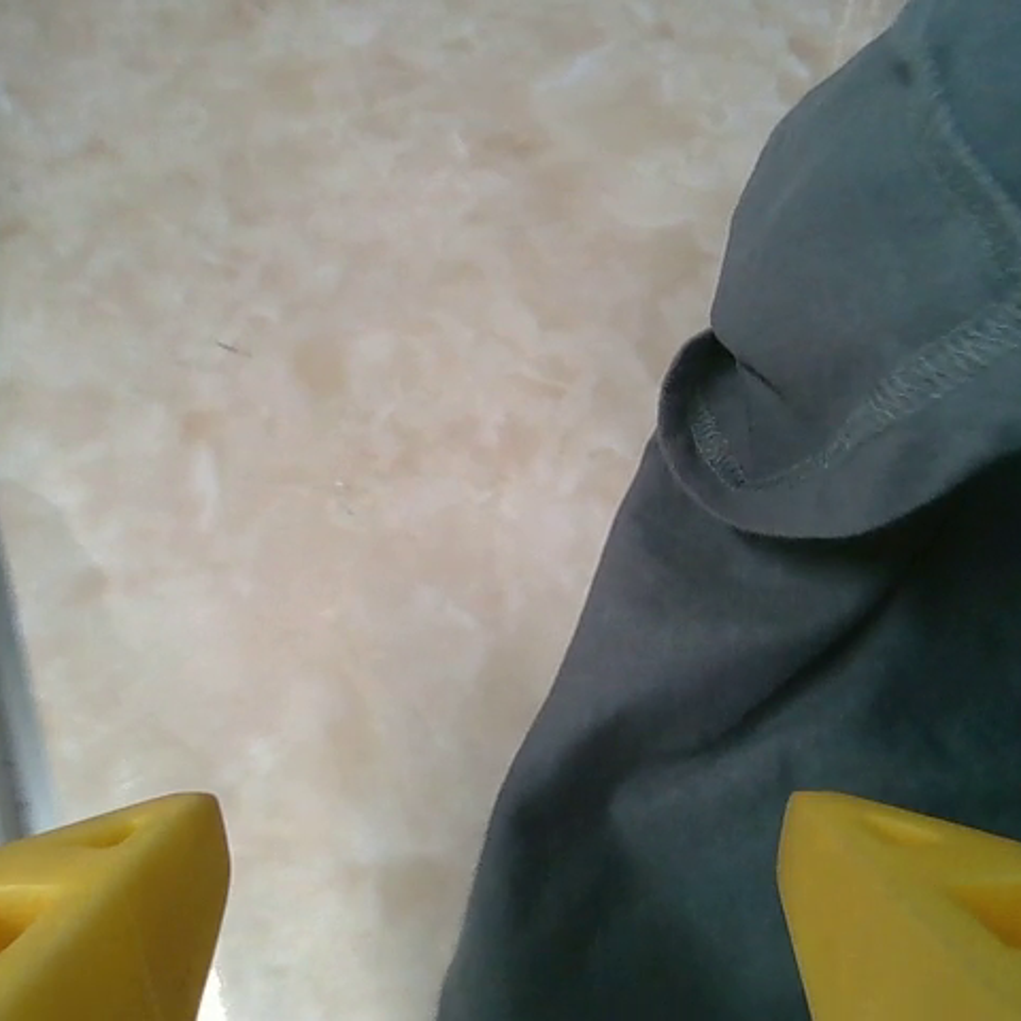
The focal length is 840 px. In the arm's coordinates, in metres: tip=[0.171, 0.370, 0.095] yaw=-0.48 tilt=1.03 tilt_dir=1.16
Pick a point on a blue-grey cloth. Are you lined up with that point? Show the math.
Blue-grey cloth: pixel (890, 575)
Going straight down, the gripper lands at: (554, 926)
Offset right in the picture ≈ 0.074 m
Offset up in the picture ≈ 0.064 m
Picture right, in the arm's axes = (cos(yaw), sin(yaw)) = (cos(-0.48), sin(-0.48)) = (0.887, -0.462)
Picture up, in the arm's axes = (-sin(yaw), cos(yaw)) = (0.462, 0.887)
Move = offset right × picture right + offset up × picture up = 0.074 × (0.887, -0.462) + 0.064 × (0.462, 0.887) = (0.095, 0.023) m
Target = tip + move = (0.171, 0.370) + (0.095, 0.023) = (0.266, 0.393) m
Length of the move = √(0.095² + 0.023²) = 0.098 m
Lined up (within 0.02 m)? 0.098 ≥ 0.02, so no
